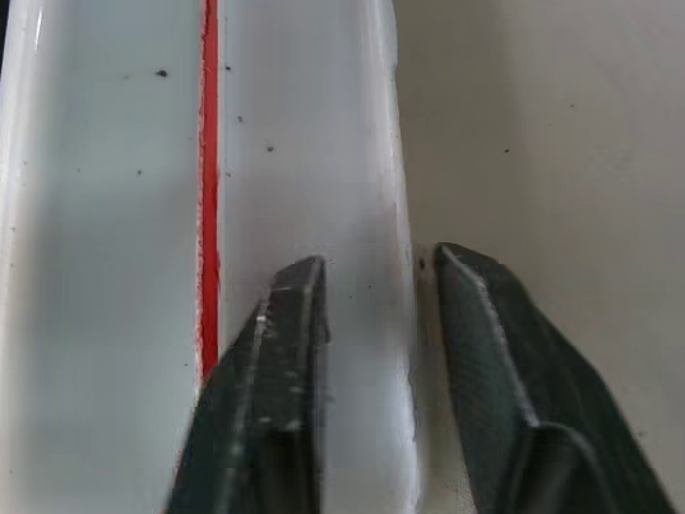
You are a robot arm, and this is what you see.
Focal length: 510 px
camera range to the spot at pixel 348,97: 11 centimetres
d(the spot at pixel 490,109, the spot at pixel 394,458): 8 centimetres
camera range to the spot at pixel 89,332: 10 centimetres
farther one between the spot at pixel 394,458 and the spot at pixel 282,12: The spot at pixel 282,12
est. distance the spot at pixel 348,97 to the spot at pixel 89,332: 7 centimetres
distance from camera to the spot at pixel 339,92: 11 centimetres
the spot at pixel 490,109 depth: 11 centimetres
